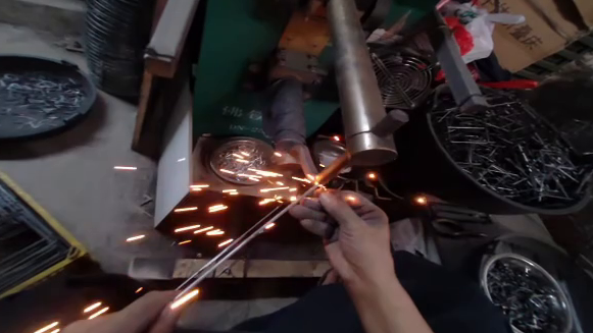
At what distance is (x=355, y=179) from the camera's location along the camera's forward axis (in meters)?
0.936

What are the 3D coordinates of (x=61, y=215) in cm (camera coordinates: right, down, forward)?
(-63.9, 16.8, 96.5)

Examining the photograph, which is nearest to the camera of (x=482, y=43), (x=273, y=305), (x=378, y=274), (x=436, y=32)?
(x=378, y=274)

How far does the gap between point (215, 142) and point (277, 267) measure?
1.571 feet

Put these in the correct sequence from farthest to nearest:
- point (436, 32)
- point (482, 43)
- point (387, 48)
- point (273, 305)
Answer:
point (273, 305) → point (482, 43) → point (387, 48) → point (436, 32)

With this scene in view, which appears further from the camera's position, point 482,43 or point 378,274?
point 482,43

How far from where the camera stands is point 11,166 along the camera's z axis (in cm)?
103.1

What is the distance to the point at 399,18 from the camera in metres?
0.488

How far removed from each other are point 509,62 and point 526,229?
680mm

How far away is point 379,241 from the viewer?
332 mm

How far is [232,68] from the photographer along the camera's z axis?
613 mm

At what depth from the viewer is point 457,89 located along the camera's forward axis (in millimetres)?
405

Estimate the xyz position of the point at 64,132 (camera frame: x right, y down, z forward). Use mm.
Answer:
(-720, -152, 1045)

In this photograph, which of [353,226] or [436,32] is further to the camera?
[436,32]

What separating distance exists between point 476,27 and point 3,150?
138.0cm

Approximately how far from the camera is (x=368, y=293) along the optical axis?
1.077 ft

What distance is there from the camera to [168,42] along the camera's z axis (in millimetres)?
303

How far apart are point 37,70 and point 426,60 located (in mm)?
1206

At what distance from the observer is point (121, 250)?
930 millimetres

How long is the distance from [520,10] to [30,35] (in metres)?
1.643

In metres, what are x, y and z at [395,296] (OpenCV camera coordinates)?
(0.096, 0.160, 0.326)

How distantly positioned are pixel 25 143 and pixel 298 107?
3.268ft
